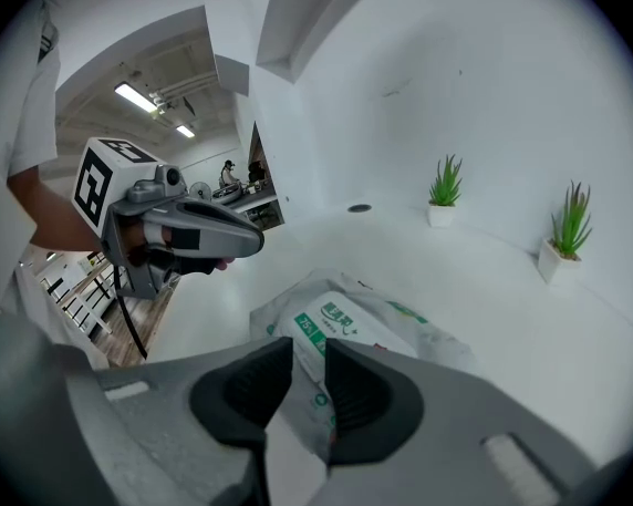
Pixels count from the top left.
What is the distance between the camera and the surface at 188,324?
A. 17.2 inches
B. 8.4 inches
B
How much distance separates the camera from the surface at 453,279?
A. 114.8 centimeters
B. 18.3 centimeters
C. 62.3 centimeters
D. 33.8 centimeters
B
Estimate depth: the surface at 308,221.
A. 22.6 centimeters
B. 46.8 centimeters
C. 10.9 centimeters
B
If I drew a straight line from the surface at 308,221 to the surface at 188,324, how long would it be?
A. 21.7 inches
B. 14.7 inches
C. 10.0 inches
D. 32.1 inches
B
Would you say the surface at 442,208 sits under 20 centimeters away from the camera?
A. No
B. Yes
A
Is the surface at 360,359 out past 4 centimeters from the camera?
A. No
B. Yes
B
